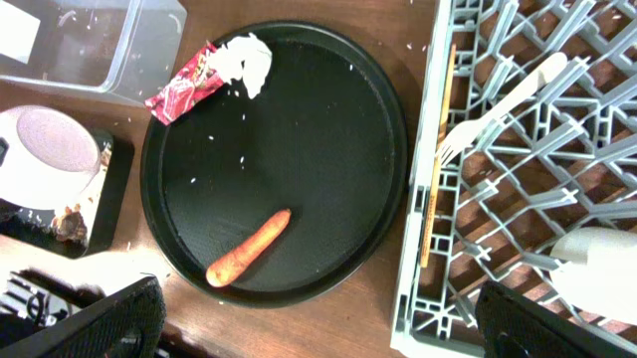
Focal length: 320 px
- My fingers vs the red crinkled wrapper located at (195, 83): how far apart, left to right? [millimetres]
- Left: 166mm.
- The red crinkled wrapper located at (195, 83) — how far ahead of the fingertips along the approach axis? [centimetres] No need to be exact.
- Roughly 38cm.
